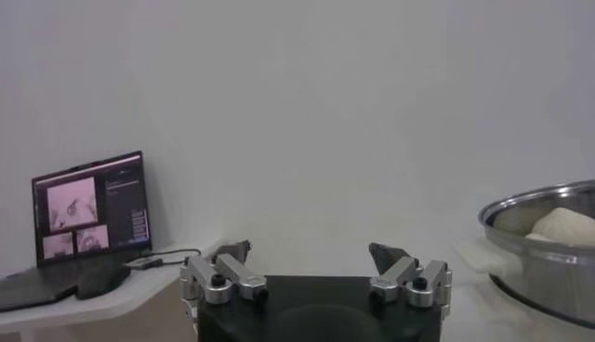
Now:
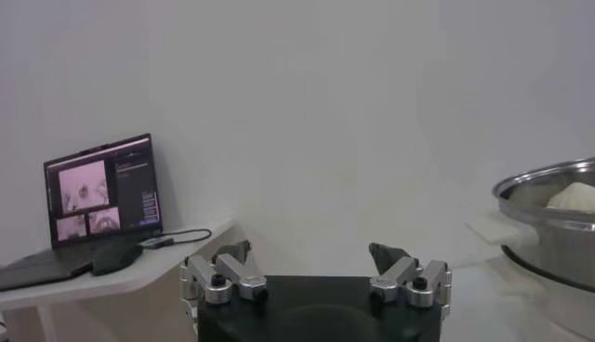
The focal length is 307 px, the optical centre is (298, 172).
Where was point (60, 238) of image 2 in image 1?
[46, 256]
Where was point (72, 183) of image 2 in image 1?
[60, 200]
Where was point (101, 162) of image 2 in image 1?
[91, 179]
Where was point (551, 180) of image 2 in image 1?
[535, 205]
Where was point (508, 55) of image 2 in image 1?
[493, 80]
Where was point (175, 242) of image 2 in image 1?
[164, 262]
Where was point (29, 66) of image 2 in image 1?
[20, 82]
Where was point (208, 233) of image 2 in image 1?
[198, 253]
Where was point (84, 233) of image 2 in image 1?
[71, 252]
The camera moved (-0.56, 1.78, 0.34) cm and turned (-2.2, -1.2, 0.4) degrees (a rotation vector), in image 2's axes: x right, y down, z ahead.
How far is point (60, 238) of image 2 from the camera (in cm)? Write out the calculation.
Same point in image 1: (46, 256)
Lens distortion: small
Without the rotation = (46, 256) rotated by (2.2, 1.2, -0.4) degrees = (59, 244)
Parallax in y = 244 - 238 = 6 px, too small to triangulate
Estimated depth ≈ 84.4 cm
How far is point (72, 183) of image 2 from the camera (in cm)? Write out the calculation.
Same point in image 1: (60, 200)
Lens distortion: small
Without the rotation = (60, 200) rotated by (2.2, 1.2, -0.4) degrees = (71, 189)
Parallax in y = 189 - 183 = 6 px, too small to triangulate
Estimated depth ≈ 84.0 cm
